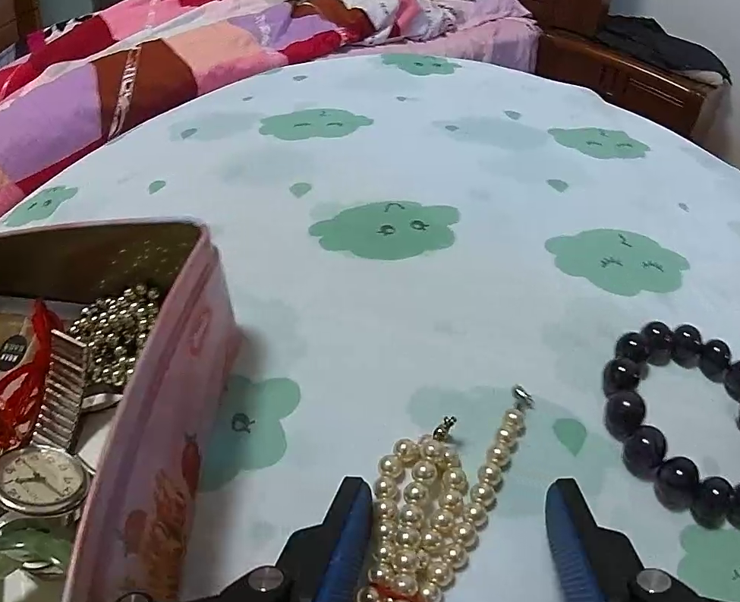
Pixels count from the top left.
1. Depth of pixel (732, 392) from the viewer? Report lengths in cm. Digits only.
13.3
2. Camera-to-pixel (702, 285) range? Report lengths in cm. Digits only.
17.5
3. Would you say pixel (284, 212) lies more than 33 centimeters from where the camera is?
No
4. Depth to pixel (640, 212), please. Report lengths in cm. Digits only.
21.3
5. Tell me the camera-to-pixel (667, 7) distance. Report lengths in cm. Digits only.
111.4
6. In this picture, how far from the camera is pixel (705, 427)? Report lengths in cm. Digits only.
12.6
